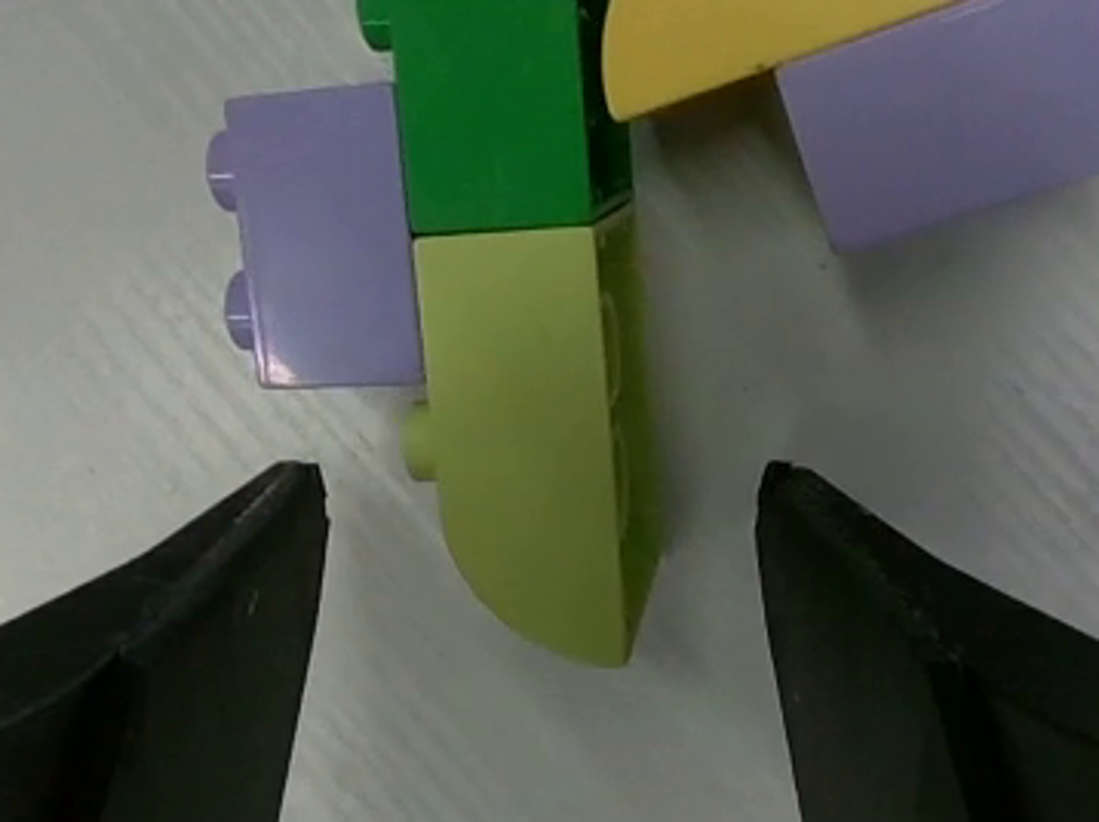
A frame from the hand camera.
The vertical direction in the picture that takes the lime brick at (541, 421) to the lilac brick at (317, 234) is up.
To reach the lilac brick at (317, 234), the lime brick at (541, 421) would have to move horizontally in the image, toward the left.
